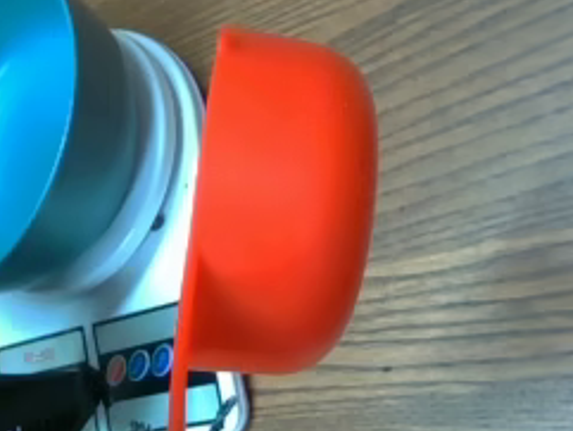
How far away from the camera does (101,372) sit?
36.8cm

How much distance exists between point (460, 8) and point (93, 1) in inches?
8.90

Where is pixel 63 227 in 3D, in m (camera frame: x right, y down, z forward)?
(-0.094, 0.005, 0.316)

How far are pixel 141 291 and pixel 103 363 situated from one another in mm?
41

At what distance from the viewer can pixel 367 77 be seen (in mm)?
349

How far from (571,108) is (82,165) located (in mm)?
190

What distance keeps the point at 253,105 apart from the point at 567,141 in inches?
8.41

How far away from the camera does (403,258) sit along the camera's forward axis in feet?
1.064

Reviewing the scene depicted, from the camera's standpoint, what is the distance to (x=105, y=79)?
1.040 feet

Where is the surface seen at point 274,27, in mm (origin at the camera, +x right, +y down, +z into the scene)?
(-7, -93, 381)

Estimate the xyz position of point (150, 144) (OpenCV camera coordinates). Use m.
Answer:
(-0.063, -0.033, 0.352)

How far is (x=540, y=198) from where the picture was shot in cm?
30.2

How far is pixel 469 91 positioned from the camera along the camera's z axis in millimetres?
325

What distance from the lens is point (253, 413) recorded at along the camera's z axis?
345 mm

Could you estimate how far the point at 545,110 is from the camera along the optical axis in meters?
0.308

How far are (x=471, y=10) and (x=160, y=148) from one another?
147 mm

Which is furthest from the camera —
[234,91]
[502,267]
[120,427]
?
[120,427]

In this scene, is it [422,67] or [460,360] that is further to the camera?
[422,67]

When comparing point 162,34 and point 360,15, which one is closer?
point 360,15

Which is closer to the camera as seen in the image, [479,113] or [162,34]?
[479,113]

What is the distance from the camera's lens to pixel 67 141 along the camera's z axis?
0.291 meters

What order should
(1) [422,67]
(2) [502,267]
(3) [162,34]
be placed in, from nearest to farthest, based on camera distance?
1. (2) [502,267]
2. (1) [422,67]
3. (3) [162,34]

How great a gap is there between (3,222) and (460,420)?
24.5cm
